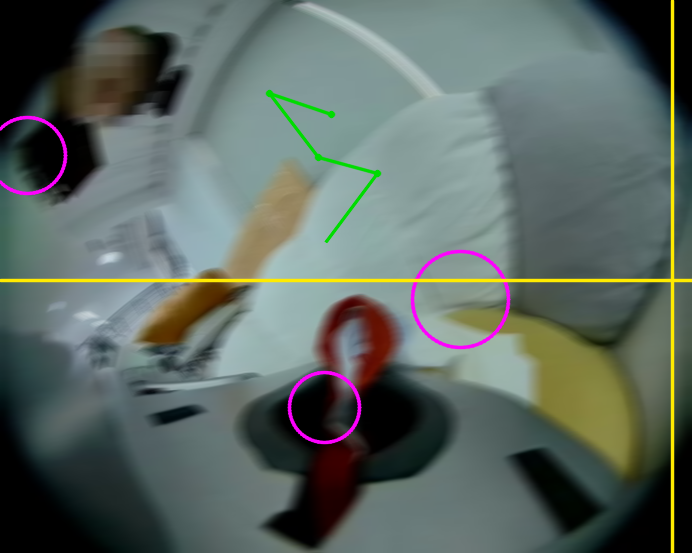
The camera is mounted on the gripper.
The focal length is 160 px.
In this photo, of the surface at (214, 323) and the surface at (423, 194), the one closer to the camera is the surface at (423, 194).
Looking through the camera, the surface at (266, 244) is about 50 inches away.
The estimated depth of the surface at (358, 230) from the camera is 11 inches.
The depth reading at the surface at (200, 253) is 77 inches.
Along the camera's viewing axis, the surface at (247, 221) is 48 inches out.
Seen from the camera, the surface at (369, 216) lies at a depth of 11 inches.
